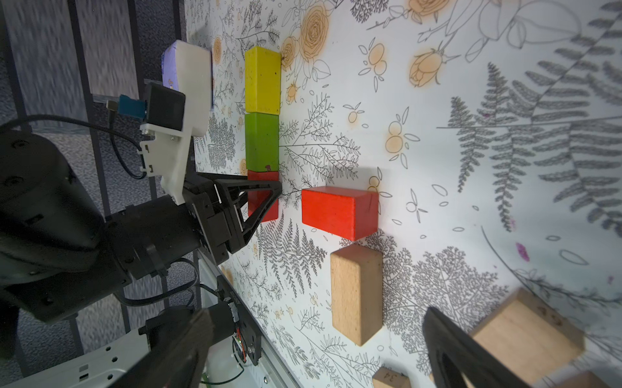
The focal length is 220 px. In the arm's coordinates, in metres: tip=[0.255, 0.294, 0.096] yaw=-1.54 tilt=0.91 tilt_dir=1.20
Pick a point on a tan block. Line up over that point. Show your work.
Tan block: at (355, 262)
Where the gripper would land: (411, 261)
Gap right in the image: about -0.026 m
Gap up in the image: about -0.001 m
Image right, in the arm's axes = (cos(yaw), sin(yaw)) = (cos(-1.54), sin(-1.54)) = (0.031, -1.000)
Image up, in the arm's axes = (-sin(yaw), cos(yaw)) = (1.000, 0.031)
Move = gap right * image right + gap up * image up = -0.026 * (0.031, -1.000) + (-0.001) * (1.000, 0.031) = (-0.002, 0.026) m
Goal = tip + move = (0.255, 0.294) + (-0.002, 0.026) = (0.253, 0.320) m
Distance to move = sqrt((-0.002)^2 + 0.026^2) = 0.026 m
Lined up already (within 0.02 m)? 0.026 >= 0.02, so no
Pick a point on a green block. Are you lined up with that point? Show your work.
Green block: at (262, 124)
Where the gripper would land: (411, 261)
Gap right in the image: about -0.164 m
Gap up in the image: about 0.101 m
Image right, in the arm's axes = (cos(yaw), sin(yaw)) = (cos(-1.54), sin(-1.54)) = (0.031, -1.000)
Image up, in the arm's axes = (-sin(yaw), cos(yaw)) = (1.000, 0.031)
Move = gap right * image right + gap up * image up = -0.164 * (0.031, -1.000) + 0.101 * (1.000, 0.031) = (0.096, 0.167) m
Goal = tip + move = (0.255, 0.294) + (0.096, 0.167) = (0.351, 0.461) m
Distance to move = sqrt(0.096^2 + 0.167^2) = 0.193 m
Lined up (within 0.02 m)? 0.193 >= 0.02, so no
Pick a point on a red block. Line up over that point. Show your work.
Red block: at (340, 210)
Where the gripper would land: (411, 261)
Gap right in the image: about -0.039 m
Gap up in the image: about 0.031 m
Image right, in the arm's axes = (cos(yaw), sin(yaw)) = (cos(-1.54), sin(-1.54)) = (0.031, -1.000)
Image up, in the arm's axes = (-sin(yaw), cos(yaw)) = (1.000, 0.031)
Move = gap right * image right + gap up * image up = -0.039 * (0.031, -1.000) + 0.031 * (1.000, 0.031) = (0.030, 0.040) m
Goal = tip + move = (0.255, 0.294) + (0.030, 0.040) = (0.285, 0.334) m
Distance to move = sqrt(0.030^2 + 0.040^2) = 0.050 m
Lined up already (within 0.02 m)? 0.050 >= 0.02, so no
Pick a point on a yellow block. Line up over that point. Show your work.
Yellow block: at (262, 59)
Where the gripper would land: (411, 261)
Gap right in the image: about -0.156 m
Gap up in the image: about 0.161 m
Image right, in the arm's axes = (cos(yaw), sin(yaw)) = (cos(-1.54), sin(-1.54)) = (0.031, -1.000)
Image up, in the arm's axes = (-sin(yaw), cos(yaw)) = (1.000, 0.031)
Move = gap right * image right + gap up * image up = -0.156 * (0.031, -1.000) + 0.161 * (1.000, 0.031) = (0.156, 0.161) m
Goal = tip + move = (0.255, 0.294) + (0.156, 0.161) = (0.411, 0.455) m
Distance to move = sqrt(0.156^2 + 0.161^2) = 0.224 m
Lined up already (within 0.02 m)? 0.224 >= 0.02, so no
